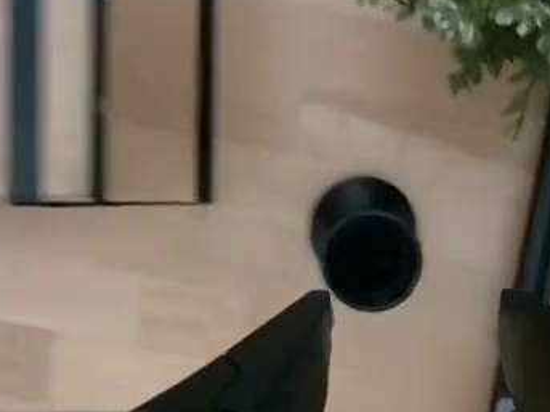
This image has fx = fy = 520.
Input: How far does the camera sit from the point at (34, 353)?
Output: 36.0 centimeters.
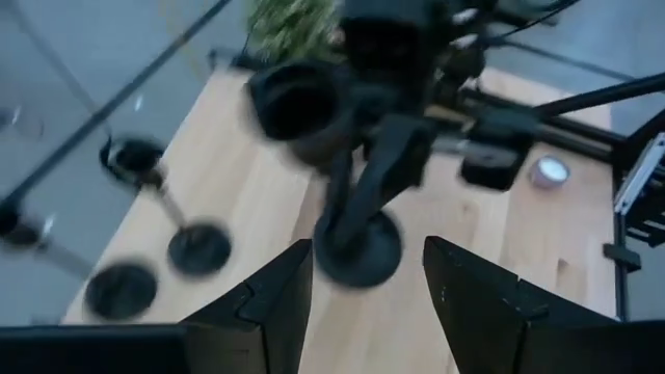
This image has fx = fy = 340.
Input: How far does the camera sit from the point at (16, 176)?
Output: 151.7 centimeters.
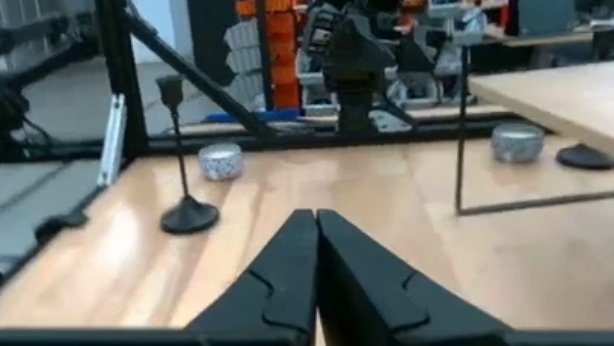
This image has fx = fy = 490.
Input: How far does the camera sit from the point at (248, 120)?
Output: 76.2 centimeters.
